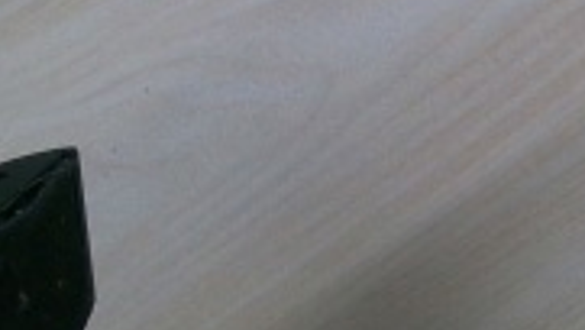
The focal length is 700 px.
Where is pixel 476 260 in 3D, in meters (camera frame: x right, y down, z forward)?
(0.042, 0.021, 0.156)

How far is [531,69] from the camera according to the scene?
16.3 cm

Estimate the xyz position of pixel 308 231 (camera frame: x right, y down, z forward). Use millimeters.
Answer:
(4, 15, 162)

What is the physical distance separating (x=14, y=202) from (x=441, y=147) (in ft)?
0.341

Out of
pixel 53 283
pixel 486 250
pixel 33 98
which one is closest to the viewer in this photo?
pixel 53 283

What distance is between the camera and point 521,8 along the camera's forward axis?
16.6cm

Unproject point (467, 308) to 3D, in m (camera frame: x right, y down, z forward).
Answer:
(0.039, 0.032, 0.154)

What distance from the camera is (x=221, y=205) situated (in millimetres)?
166

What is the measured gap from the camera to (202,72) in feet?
0.568

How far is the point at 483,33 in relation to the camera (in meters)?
0.166

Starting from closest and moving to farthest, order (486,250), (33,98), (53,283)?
(53,283)
(486,250)
(33,98)

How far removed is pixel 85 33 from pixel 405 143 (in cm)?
8.4

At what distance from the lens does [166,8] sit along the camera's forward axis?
178 mm

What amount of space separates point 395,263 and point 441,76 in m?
0.046

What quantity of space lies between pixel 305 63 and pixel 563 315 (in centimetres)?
8.3

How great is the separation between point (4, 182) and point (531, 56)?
0.123 metres

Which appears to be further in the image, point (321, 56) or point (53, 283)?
point (321, 56)

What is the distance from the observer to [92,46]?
0.585 ft

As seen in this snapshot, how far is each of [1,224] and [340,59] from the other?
10.6 cm

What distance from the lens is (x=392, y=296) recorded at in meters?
0.157

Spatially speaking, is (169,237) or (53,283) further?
(169,237)

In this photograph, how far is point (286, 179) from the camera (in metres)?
0.165
